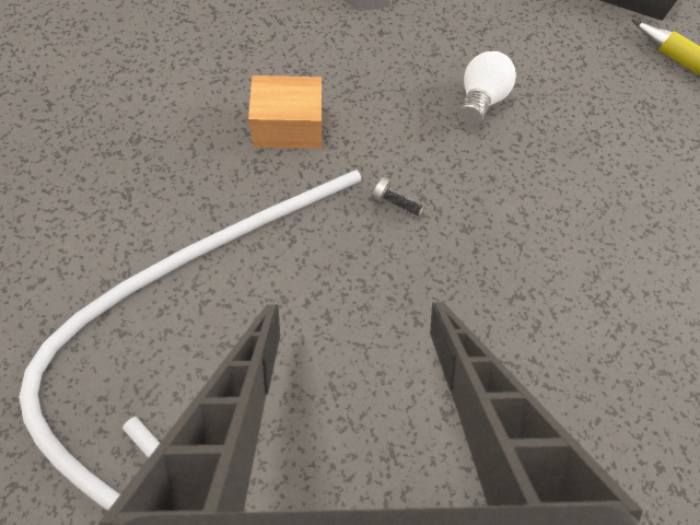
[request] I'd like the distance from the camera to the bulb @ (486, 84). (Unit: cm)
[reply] Estimated at 23 cm.
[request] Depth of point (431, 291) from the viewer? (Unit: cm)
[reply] Approximately 21 cm.
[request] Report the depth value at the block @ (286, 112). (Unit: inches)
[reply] Depth: 8 in.
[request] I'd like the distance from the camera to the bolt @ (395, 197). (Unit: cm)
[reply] That's 21 cm.
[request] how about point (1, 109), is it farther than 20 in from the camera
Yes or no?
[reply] no
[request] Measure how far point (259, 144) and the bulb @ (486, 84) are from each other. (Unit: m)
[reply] Around 0.11 m.
